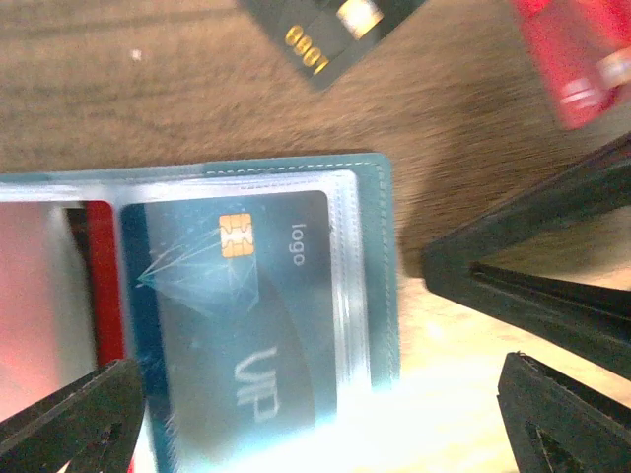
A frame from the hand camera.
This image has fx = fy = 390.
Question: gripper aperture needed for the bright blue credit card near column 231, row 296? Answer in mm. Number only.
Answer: 63

